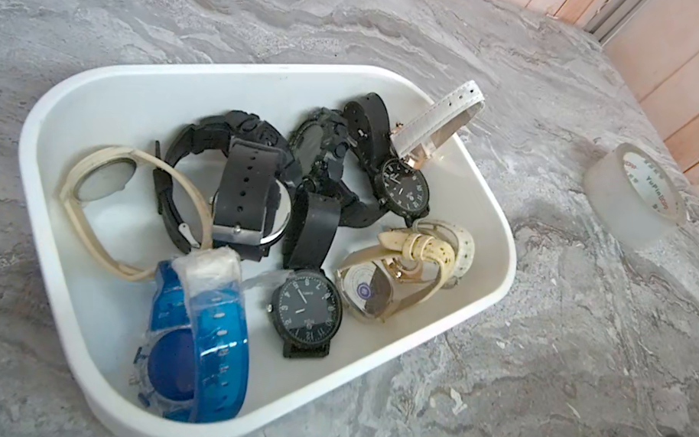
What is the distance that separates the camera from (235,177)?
0.229m

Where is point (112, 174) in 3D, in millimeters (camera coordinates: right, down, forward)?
(-116, -22, 267)

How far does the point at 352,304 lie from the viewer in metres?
0.310

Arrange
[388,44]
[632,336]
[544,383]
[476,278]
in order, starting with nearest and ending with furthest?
[476,278] → [544,383] → [632,336] → [388,44]

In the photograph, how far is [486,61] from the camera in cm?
54.5

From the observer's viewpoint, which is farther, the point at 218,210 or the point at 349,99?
the point at 349,99

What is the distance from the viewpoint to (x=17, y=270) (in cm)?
24.8

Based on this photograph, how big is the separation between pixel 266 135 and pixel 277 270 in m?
0.074

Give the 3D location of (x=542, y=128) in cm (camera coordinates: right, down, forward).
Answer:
(20.8, -9.1, 52.9)

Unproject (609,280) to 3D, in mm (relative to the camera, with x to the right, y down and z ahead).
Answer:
(236, 52, 450)

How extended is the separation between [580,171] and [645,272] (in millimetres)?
112

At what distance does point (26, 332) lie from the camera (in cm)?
23.9

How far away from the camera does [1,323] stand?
9.31 inches

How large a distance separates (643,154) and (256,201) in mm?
452

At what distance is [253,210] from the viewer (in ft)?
0.740

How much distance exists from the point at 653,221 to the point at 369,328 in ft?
1.058

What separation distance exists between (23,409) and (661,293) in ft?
1.643

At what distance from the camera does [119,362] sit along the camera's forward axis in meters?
0.244

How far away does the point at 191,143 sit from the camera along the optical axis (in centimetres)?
27.6

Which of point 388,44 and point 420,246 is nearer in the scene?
point 420,246

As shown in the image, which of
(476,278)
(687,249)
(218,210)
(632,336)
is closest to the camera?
(218,210)

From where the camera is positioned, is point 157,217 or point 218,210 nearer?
point 218,210

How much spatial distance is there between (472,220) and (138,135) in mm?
197
